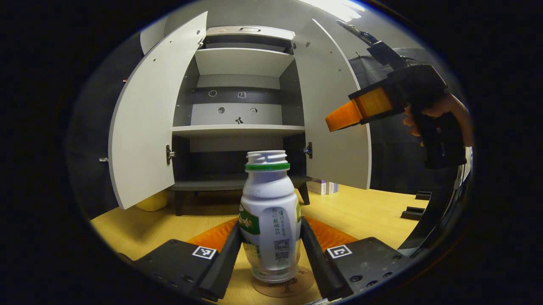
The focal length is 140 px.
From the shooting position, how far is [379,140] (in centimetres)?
76.1

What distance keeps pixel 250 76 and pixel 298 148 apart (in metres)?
0.583

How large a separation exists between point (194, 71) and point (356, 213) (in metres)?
0.997

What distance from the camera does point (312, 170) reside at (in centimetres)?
44.3

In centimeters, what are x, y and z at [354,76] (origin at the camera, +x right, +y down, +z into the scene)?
(20.9, -22.5, 23.6)

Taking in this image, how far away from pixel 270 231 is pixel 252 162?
6.5cm

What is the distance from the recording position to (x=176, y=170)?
15.63 inches

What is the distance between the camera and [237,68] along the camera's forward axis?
1.957ft

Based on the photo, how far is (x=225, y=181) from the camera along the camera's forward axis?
45.0 centimetres

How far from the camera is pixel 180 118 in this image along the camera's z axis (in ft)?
1.436

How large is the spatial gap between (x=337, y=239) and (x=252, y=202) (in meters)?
0.078

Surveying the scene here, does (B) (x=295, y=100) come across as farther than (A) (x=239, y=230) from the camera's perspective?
Yes

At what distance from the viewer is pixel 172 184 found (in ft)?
1.115

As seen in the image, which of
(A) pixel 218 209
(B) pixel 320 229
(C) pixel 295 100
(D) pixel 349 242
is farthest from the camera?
(C) pixel 295 100

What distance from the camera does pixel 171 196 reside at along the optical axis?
0.542 meters

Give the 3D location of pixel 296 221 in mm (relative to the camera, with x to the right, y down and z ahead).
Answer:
(22, 64, 101)

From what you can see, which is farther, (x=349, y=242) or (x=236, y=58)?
(x=236, y=58)

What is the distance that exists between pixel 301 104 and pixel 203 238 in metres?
0.556

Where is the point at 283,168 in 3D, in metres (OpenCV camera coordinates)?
(0.009, 0.011, 0.102)

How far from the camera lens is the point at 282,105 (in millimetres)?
712

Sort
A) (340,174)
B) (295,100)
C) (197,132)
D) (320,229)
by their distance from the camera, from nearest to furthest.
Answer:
(320,229)
(340,174)
(197,132)
(295,100)

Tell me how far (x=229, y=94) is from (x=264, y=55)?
1.003ft

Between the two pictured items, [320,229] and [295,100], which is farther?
[295,100]
